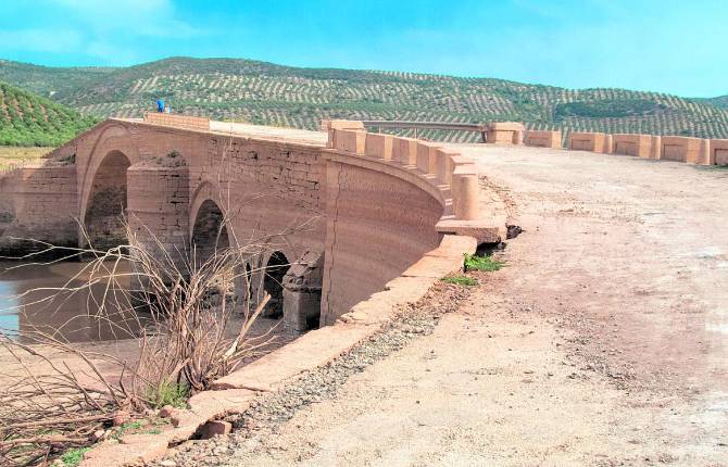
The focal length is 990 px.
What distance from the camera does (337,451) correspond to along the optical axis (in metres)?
5.05

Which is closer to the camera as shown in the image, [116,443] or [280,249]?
[116,443]

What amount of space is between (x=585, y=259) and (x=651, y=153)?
13.2 metres

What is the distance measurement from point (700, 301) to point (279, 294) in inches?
632

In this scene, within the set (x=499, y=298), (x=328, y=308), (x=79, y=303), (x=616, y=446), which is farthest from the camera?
(x=79, y=303)

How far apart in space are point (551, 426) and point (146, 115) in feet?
108

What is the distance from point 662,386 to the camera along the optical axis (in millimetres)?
5789

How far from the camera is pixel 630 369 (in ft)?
20.1

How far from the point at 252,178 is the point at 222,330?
629 inches

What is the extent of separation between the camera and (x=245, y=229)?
24.0 metres

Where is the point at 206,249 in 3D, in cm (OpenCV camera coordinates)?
(-457, 46, 2884)

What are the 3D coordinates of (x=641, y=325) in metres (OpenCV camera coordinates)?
(2.01, 0.66, 7.16)

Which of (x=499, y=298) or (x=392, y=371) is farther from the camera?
(x=499, y=298)

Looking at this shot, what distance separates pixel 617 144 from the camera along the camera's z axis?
2380 cm

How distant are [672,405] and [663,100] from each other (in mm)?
57864

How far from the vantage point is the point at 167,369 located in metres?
7.16

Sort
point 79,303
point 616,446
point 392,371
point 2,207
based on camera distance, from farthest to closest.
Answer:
point 2,207 > point 79,303 > point 392,371 > point 616,446

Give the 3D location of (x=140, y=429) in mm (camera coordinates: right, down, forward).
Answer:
(-1306, 1147, 5801)

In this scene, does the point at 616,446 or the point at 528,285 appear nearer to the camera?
the point at 616,446

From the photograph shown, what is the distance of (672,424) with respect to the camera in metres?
5.15

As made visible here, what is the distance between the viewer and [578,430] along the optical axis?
16.8 ft

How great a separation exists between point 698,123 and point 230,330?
119 feet

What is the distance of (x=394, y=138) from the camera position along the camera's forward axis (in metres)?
16.6
